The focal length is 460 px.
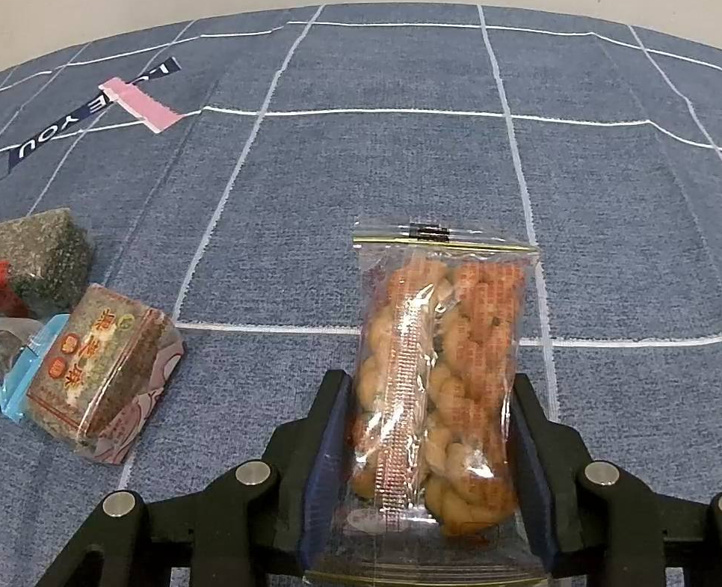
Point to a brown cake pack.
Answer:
[103, 383]

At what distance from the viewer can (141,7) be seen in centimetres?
33.4

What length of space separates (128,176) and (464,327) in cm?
18.3

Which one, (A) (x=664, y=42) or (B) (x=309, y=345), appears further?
(A) (x=664, y=42)

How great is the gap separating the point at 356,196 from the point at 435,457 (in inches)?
4.45

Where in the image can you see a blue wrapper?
[2, 375]

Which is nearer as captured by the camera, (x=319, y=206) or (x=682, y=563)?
(x=682, y=563)

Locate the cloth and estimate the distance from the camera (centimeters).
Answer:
(652,248), 15.2 centimeters

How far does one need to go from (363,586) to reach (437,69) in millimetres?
249

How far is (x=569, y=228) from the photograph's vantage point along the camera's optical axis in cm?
16.2

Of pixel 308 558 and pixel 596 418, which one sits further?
pixel 596 418

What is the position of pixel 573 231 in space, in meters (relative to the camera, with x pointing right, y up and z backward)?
(0.080, 0.023, -0.161)

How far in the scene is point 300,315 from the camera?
150 millimetres

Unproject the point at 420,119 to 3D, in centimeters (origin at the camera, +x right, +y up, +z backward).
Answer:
(2.7, 8.4, -21.0)

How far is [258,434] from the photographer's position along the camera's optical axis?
12.7cm

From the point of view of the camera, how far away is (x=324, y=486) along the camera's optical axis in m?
0.082

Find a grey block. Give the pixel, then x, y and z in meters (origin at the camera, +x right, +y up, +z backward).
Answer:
[28, 263], at (-0.127, 0.009, -0.142)

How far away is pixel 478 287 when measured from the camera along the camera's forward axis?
0.390 feet

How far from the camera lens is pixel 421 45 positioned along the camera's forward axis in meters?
0.261

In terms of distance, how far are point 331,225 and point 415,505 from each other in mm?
108

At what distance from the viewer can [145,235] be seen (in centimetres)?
17.9
